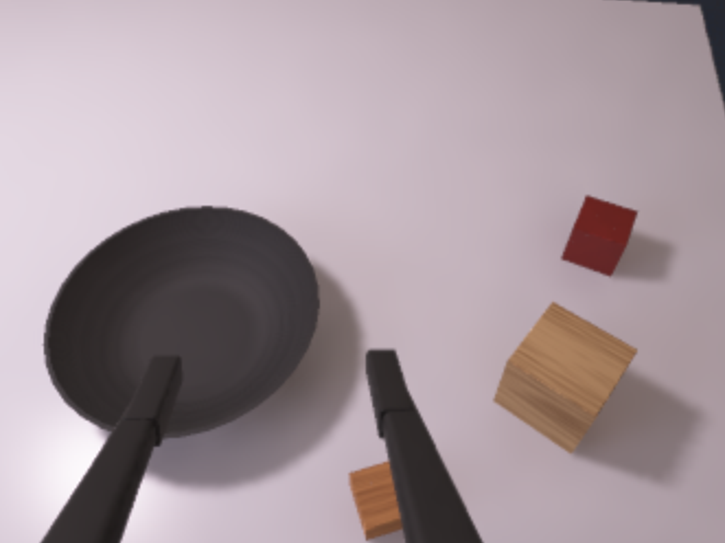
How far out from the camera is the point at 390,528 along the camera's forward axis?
1.083 ft

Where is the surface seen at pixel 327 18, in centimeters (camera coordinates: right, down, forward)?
(-3.9, -27.9, 65.4)

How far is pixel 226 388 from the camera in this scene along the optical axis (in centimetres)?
38.2

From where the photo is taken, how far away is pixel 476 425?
14.71 inches

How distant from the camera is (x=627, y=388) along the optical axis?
389mm

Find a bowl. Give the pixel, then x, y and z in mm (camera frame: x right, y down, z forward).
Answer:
[187,307], at (-123, 25, 420)

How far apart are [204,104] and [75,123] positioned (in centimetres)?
12.3

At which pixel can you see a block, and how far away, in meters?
[375, 500], 0.327 meters

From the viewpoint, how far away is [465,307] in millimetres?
424

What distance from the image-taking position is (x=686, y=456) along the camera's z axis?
1.193ft

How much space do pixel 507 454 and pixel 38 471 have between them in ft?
0.901

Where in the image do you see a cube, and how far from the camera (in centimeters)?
(599, 235), 41.7 centimeters

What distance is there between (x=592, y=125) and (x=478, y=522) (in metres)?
0.355

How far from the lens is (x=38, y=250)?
456 millimetres

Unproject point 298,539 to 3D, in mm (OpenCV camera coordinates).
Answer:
(-35, 144, 334)

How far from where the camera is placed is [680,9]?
0.650m
